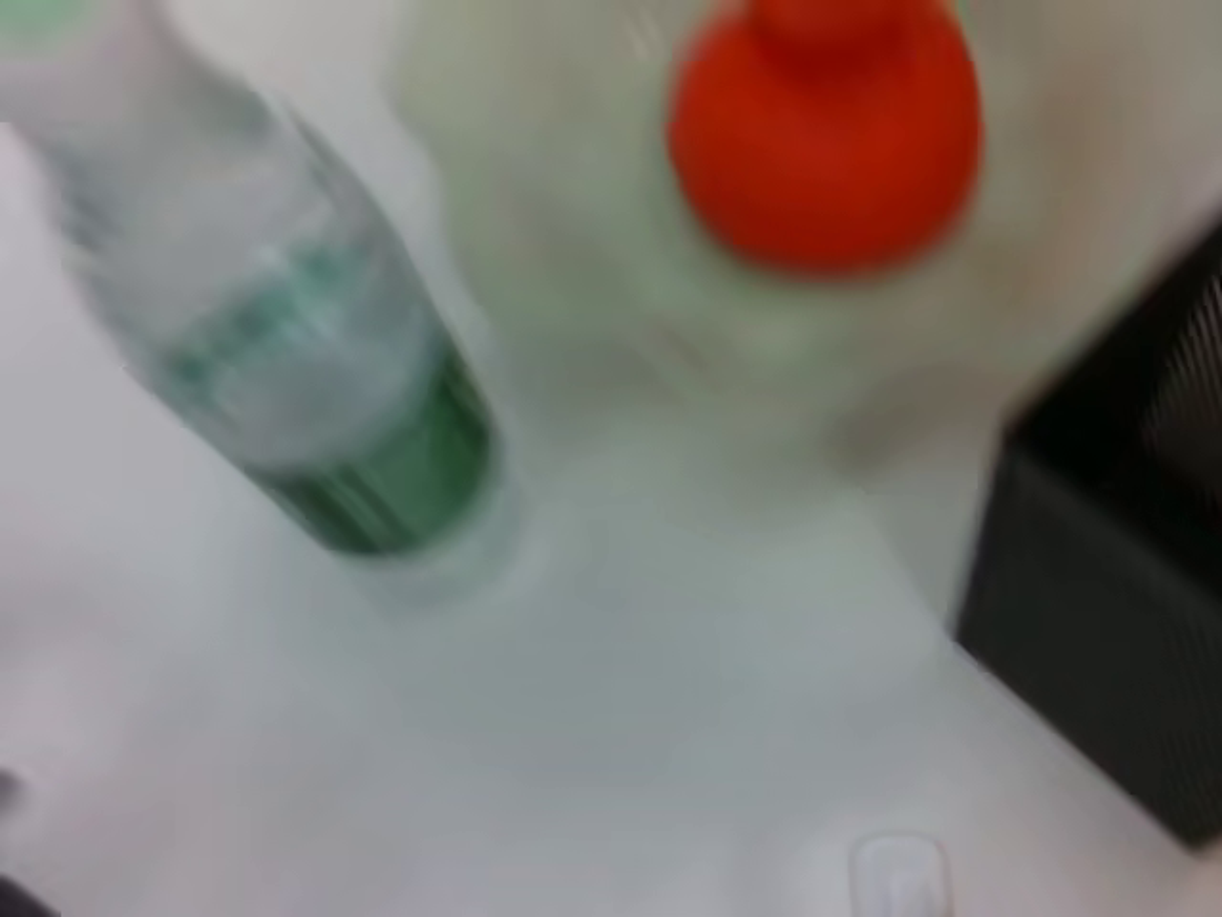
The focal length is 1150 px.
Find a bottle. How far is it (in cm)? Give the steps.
Pixel: (287, 365)
Edge pixels: (116, 335), (357, 182)
Size in pixels = √((357 − 116)² + (335 − 182)²) = 285 px
Real size ≈ 5.3 cm
Depth = focal length × real size ÷ size in pixels = 1150 × 5.3 ÷ 285 = 21.4 cm
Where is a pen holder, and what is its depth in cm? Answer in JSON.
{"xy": [1127, 554], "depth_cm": 19.0}
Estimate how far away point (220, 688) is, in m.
0.317
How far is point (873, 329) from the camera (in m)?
0.330
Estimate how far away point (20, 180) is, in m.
0.407
